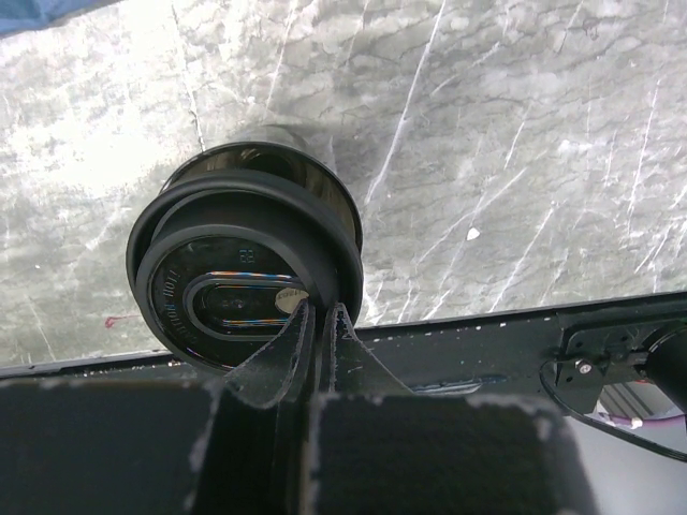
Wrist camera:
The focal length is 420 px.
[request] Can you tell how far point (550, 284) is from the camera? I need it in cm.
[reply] About 32.8 centimeters from the camera.
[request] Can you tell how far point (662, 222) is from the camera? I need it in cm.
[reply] About 31.1 centimeters from the camera.
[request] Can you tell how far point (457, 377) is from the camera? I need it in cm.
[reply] About 36.4 centimeters from the camera.
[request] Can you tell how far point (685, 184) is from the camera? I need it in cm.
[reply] About 29.6 centimeters from the camera.
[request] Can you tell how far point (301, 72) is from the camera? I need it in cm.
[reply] About 23.5 centimeters from the camera.
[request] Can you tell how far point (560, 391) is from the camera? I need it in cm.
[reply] About 37.9 centimeters from the camera.
